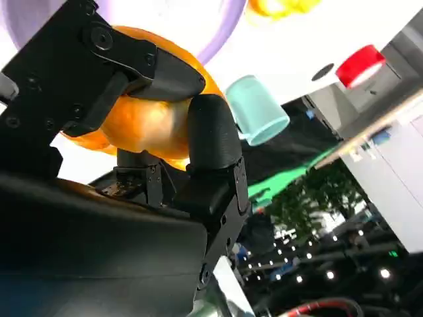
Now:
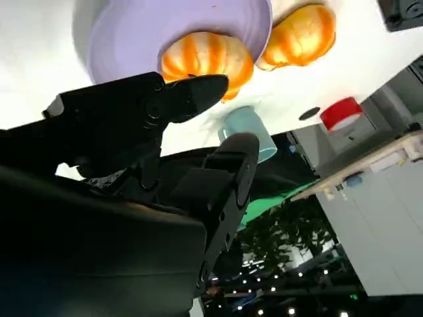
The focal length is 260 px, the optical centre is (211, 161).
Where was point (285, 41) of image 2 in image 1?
out of view
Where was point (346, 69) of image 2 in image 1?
[360, 10]
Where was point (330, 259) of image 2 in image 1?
[363, 219]
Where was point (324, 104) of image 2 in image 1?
[338, 59]
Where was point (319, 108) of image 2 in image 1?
[333, 64]
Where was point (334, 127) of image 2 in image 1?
[353, 83]
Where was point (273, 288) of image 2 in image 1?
[309, 255]
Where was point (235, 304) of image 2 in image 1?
[274, 274]
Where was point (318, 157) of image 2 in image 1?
[339, 119]
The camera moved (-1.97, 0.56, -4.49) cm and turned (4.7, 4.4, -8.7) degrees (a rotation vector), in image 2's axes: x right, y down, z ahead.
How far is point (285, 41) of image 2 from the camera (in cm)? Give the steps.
Same point in image 1: out of view, so can't triangulate
Depth by eye ≈ 30.2 cm
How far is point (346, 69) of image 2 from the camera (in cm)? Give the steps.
Same point in image 1: (360, 10)
Lens distortion: small
Without the rotation = (360, 10) rotated by (-4.7, -4.4, 8.7) degrees = (347, 63)
Disparity in y = 63 − 69 = -6 px, too small to triangulate
Depth by eye ≈ 48.6 cm
